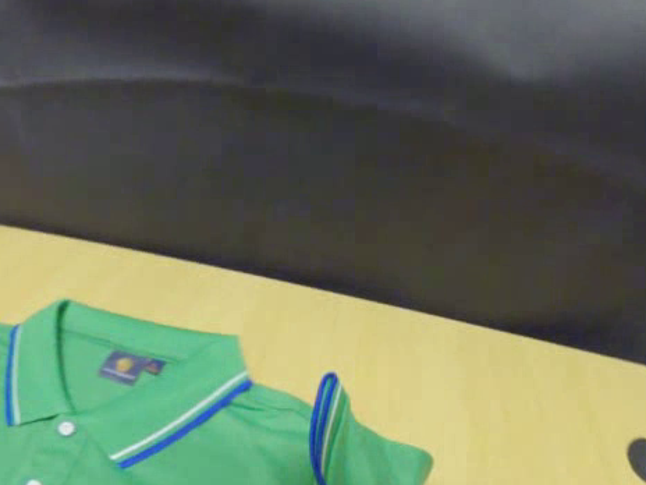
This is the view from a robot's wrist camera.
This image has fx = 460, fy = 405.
1. For this image, determine the depth of the spot at (155,145). Answer in inches. A rough figure will do.
15 inches
2. How far back from the lens is the spot at (499,325)? Answer in inches. A rough figure will do.
16 inches
3. How far does the camera sit from the spot at (300,112)? Answer in inches. A rough figure will do.
13 inches
4. Please compare the spot at (616,287) and the spot at (400,60) and say which is nearer to the camera.
the spot at (400,60)
5. Has the spot at (504,162) got more than 5.7 inches of space between it and the camera?
yes
